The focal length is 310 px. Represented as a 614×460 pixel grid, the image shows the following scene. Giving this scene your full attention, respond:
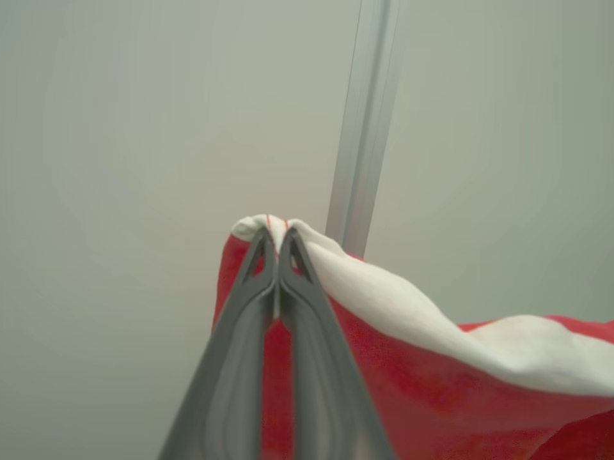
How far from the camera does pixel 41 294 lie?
274mm

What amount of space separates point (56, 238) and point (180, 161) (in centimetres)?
14.0

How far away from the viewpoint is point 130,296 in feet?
1.037

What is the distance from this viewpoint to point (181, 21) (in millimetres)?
252

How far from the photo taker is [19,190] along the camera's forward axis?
242mm

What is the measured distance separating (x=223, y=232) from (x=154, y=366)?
0.184 m

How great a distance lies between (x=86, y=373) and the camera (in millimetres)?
319

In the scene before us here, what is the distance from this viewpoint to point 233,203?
33.2cm

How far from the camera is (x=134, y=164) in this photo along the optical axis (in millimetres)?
276

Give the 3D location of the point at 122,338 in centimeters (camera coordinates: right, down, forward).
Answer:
(-20.5, 12.2, 32.6)

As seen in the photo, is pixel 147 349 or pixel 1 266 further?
pixel 147 349

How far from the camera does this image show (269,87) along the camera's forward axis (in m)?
0.300

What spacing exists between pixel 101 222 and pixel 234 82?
18.7cm

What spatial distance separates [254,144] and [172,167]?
8.6 cm

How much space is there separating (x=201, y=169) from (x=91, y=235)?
0.413 feet

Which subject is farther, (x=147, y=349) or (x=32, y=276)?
(x=147, y=349)

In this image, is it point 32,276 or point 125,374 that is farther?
point 125,374

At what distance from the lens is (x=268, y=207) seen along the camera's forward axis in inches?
13.59

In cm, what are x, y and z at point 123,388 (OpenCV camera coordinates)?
(-21.6, 18.9, 34.4)

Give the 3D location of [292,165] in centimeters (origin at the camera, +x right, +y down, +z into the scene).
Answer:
(-1.6, -7.1, 33.7)

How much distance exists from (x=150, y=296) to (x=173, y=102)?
20.6cm
